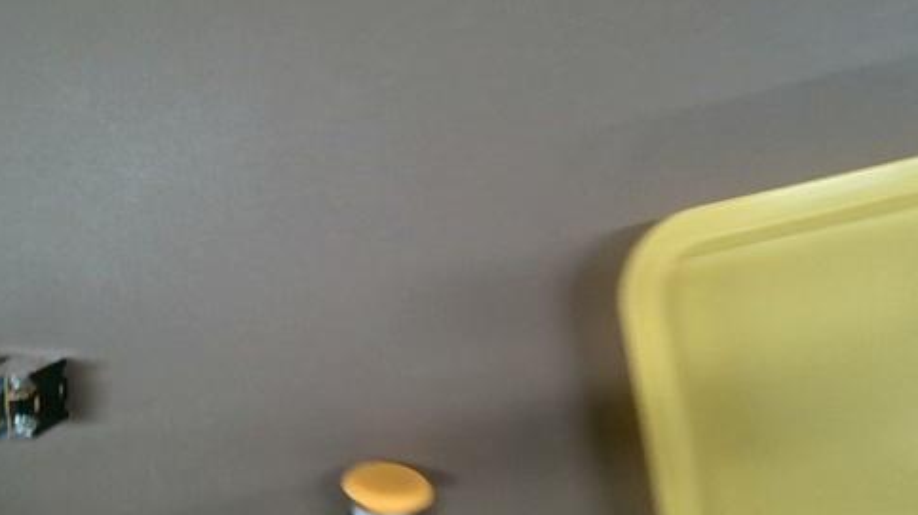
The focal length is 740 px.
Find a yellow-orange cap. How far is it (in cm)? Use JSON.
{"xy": [388, 489], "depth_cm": 32.3}
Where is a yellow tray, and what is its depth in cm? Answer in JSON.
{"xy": [823, 327], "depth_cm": 33.1}
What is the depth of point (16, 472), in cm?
34.9
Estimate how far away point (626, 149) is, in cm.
32.3
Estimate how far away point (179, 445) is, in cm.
34.6
